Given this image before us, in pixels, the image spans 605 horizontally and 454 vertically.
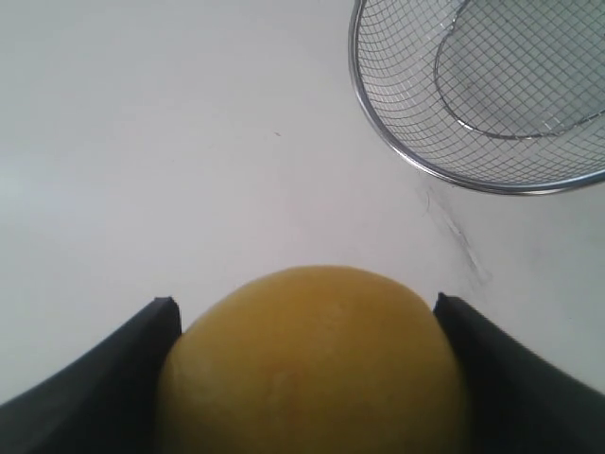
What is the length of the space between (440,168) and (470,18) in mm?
139

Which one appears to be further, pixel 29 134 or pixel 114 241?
pixel 29 134

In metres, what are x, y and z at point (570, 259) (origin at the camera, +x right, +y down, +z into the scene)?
(0.163, 0.032, 0.285)

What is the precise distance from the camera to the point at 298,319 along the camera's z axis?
3.43 inches

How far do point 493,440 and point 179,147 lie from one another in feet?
1.15

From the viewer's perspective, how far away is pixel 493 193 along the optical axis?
9.74 inches

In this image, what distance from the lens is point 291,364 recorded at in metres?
0.08

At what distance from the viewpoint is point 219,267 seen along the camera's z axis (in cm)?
35.9

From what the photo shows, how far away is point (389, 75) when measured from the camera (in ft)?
1.04

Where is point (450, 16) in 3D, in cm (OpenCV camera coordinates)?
(10.5, -13.3, 33.0)

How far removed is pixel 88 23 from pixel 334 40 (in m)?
0.25

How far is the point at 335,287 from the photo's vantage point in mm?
94

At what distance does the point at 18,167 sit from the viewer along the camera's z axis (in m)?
0.45

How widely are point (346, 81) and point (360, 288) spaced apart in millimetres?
286

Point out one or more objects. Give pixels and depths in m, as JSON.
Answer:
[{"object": "lemon", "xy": [312, 370], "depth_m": 0.080}]

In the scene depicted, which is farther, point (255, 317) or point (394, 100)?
point (394, 100)

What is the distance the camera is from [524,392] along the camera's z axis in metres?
0.08

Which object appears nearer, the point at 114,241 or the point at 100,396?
the point at 100,396
